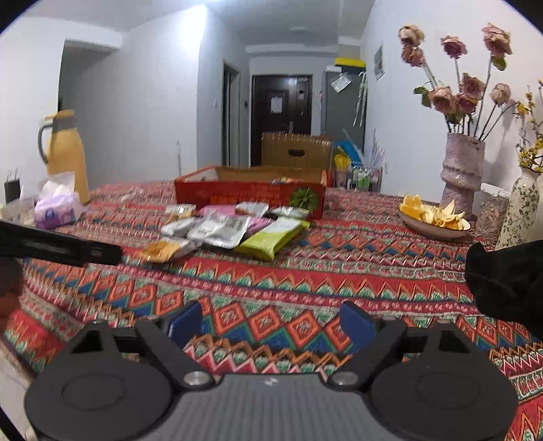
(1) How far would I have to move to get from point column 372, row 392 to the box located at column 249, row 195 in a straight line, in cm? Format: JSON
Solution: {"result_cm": 47.6}
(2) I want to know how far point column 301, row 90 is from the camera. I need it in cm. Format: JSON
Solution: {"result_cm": 413.6}
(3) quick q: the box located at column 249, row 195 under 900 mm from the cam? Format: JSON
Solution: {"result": true}
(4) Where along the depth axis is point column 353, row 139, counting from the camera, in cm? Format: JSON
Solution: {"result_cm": 283.8}
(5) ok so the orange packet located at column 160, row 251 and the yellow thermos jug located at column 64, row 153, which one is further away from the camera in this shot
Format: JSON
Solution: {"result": "yellow thermos jug"}
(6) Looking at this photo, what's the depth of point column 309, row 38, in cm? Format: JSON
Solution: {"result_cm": 317.1}
